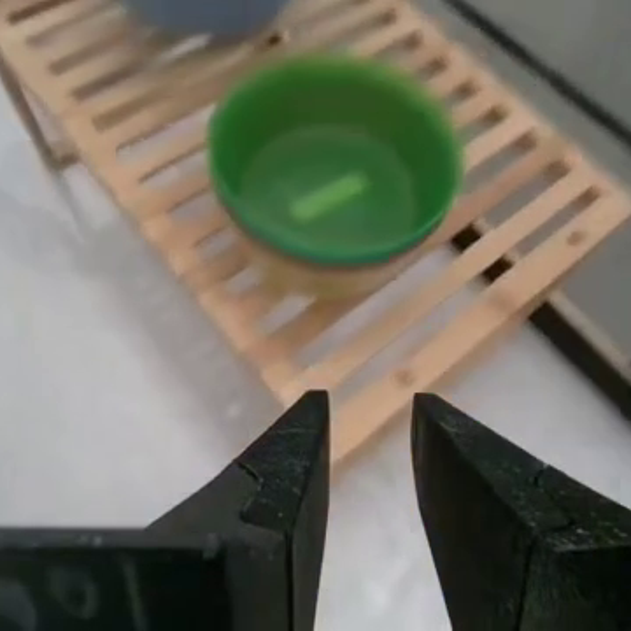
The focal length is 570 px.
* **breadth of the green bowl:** 4.7 inches
